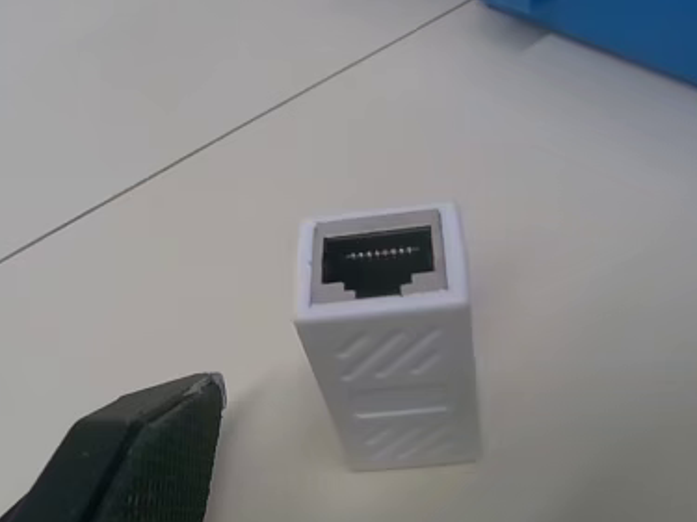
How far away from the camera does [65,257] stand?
147mm

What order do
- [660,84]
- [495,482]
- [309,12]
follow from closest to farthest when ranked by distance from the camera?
[495,482]
[660,84]
[309,12]

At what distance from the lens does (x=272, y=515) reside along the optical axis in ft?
0.32

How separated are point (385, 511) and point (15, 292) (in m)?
0.09

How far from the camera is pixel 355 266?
9.0 cm

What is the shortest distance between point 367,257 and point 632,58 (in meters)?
0.10

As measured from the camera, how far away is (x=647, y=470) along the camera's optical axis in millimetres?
94

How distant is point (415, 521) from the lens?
9.4 centimetres

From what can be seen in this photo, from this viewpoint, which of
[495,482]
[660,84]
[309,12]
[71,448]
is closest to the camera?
[71,448]

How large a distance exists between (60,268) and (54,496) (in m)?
0.09

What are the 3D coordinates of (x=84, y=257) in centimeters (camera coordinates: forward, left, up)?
(14.5, 5.0, 0.0)

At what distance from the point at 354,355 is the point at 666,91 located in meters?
0.11

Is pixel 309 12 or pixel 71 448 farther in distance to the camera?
pixel 309 12

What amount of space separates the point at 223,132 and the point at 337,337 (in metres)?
0.09

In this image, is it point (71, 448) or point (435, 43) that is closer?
point (71, 448)

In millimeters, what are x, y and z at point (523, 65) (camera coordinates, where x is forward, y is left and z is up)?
(168, -40, 44)

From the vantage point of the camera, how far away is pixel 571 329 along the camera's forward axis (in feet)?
0.36

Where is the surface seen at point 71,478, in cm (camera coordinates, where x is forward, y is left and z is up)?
(6.8, 2.5, -2.0)

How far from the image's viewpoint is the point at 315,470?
0.10m

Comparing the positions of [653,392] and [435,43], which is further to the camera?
[435,43]

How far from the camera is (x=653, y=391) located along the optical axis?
102 millimetres

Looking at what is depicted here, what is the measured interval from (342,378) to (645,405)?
0.04 m

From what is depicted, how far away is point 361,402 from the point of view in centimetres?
9.1
